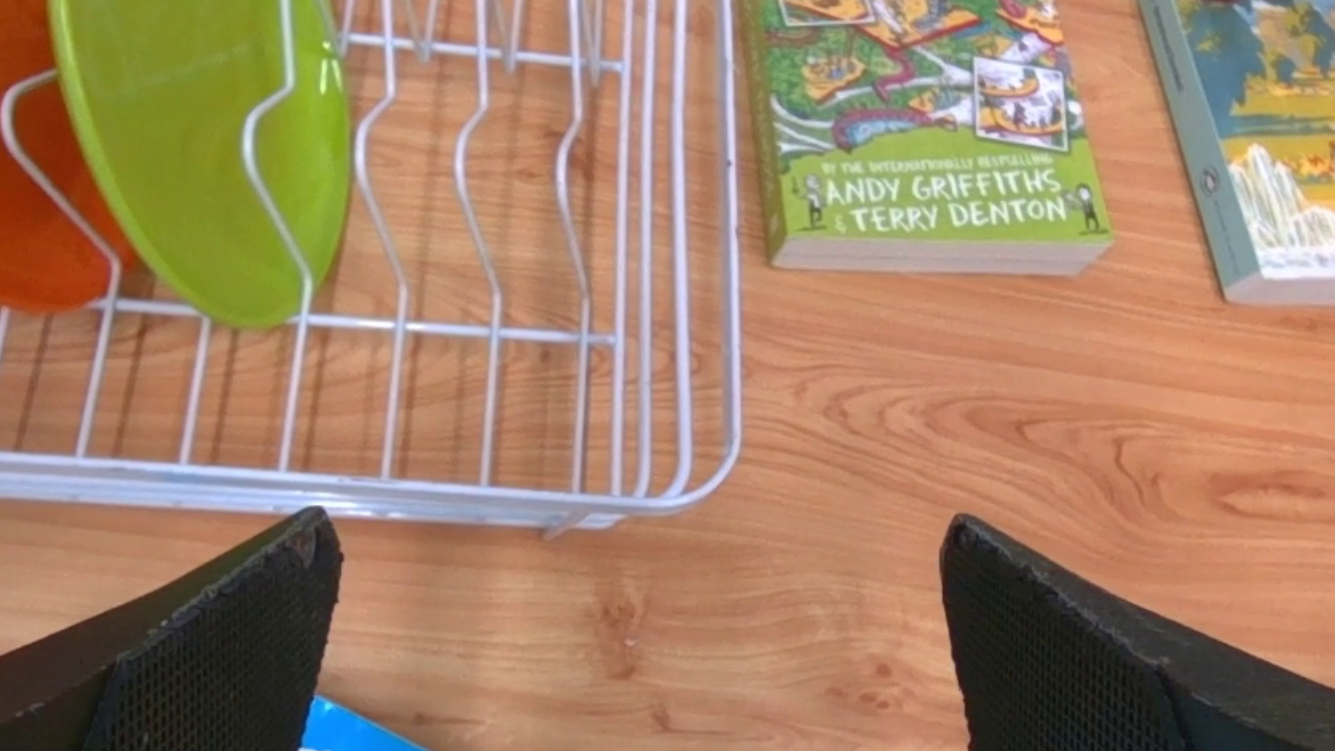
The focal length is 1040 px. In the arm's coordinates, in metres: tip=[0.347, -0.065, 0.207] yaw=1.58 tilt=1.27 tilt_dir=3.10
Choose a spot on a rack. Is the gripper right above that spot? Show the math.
Rack: at (496, 383)
Going straight down, the gripper lands at: (540, 700)
Error right in the picture ≈ -0.020 m
Error up in the picture ≈ 0.105 m
Picture right, in the arm's axes = (cos(yaw), sin(yaw)) = (cos(1.58), sin(1.58)) = (-0.009, 1.000)
Picture up, in the arm's axes = (-sin(yaw), cos(yaw)) = (-1.000, -0.009)
Move = error right * picture right + error up * picture up = -0.020 * (-0.009, 1.000) + 0.105 * (-1.000, -0.009) = (-0.105, -0.021) m
Goal = tip + move = (0.347, -0.065) + (-0.105, -0.021) = (0.242, -0.086) m
Length of the move = sqrt((-0.105)^2 + (-0.021)^2) = 0.107 m
Lined up (within 0.02 m)? 0.107 >= 0.02, so no
